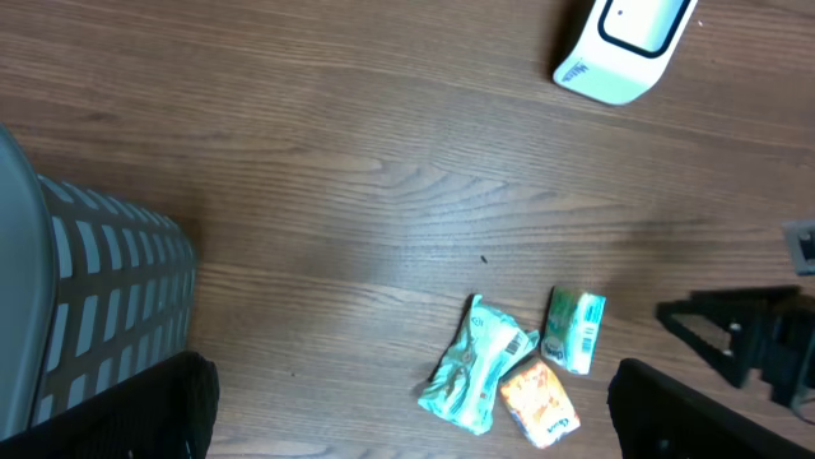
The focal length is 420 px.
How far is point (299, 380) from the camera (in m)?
0.40
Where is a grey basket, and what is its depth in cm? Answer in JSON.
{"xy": [108, 327], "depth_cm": 20.7}
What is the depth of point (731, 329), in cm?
32.1
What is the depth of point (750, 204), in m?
0.47
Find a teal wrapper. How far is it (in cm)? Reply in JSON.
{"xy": [493, 343], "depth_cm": 39.6}
